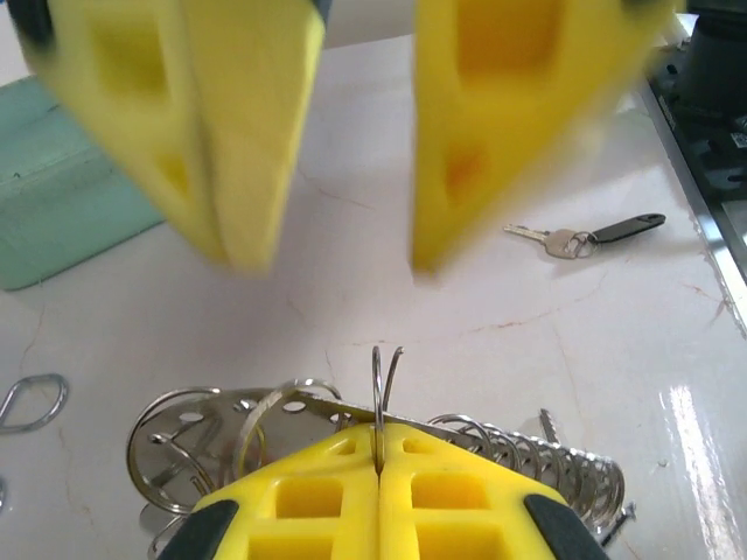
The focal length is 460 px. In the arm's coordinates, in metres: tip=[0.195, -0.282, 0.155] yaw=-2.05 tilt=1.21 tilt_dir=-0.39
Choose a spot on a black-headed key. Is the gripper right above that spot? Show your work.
Black-headed key: pixel (628, 229)
Where the gripper would land: below the picture
Gap right in the picture ~ 0.130 m
Gap up in the picture ~ 0.182 m
Picture right, in the arm's axes = (cos(yaw), sin(yaw)) = (cos(-2.05), sin(-2.05)) = (-0.461, -0.887)
Picture up, in the arm's axes = (-sin(yaw), cos(yaw)) = (0.887, -0.461)
Move = gap right * picture right + gap up * picture up = 0.130 * (-0.461, -0.887) + 0.182 * (0.887, -0.461) = (0.102, -0.199) m
Target = tip + move = (0.195, -0.282) + (0.102, -0.199) = (0.297, -0.481) m
Distance to move = sqrt(0.102**2 + (-0.199)**2) = 0.224 m
Lined up (within 0.02 m)? 0.224 >= 0.02, so no
